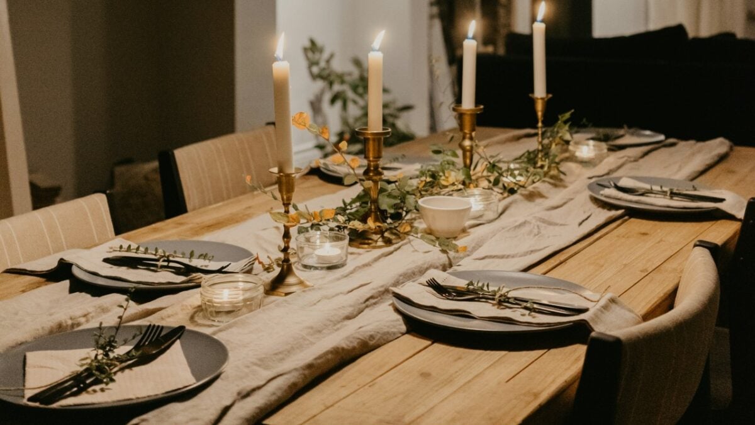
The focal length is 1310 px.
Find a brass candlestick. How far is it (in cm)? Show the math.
Location: (286, 271)
Edges: (286, 173), (286, 294)
Apparent size = 294 − 173 = 121 px
Real size ≈ 17.5 cm
Depth = focal length × real size / apparent size = 1310 × 17.5 / 121 = 189.5 cm
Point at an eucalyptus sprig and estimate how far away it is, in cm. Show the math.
Location: (109, 349)
Edges: (97, 376), (133, 288)
Apparent size = √((133 − 97)² + (376 − 288)²) = 95 px
Real size ≈ 11.9 cm
Depth = focal length × real size / apparent size = 1310 × 11.9 / 95 = 164.1 cm
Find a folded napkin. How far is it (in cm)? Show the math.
Location: (484, 311)
Edges: (393, 293), (640, 318)
Apparent size = √((640 − 393)² + (318 − 293)²) = 248 px
Real size ≈ 34.0 cm
Depth = focal length × real size / apparent size = 1310 × 34.0 / 248 = 179.6 cm
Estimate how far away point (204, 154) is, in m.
2.71
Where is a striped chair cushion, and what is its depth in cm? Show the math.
Location: (225, 165)
Edges: (181, 184), (274, 145)
Apparent size = √((274 − 181)² + (184 − 145)²) = 101 px
Real size ≈ 21.2 cm
Depth = focal length × real size / apparent size = 1310 × 21.2 / 101 = 275.0 cm
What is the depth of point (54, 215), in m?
2.22
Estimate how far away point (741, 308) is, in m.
2.09
